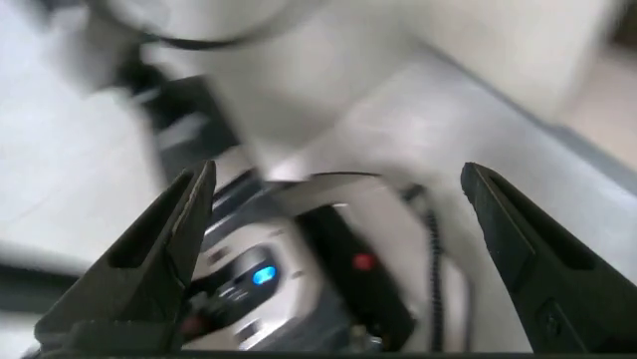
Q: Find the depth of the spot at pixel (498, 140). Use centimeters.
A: Roughly 77.7 cm from the viewpoint.
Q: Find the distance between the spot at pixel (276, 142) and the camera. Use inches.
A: Close to 37.6 in.
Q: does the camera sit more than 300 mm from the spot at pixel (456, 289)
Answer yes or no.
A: yes
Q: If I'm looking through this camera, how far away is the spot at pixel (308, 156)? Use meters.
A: Maybe 1.003 m.
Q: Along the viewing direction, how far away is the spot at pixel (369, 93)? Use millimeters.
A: The depth is 971 mm.
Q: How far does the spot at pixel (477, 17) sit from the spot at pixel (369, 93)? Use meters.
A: Close to 0.380 m.
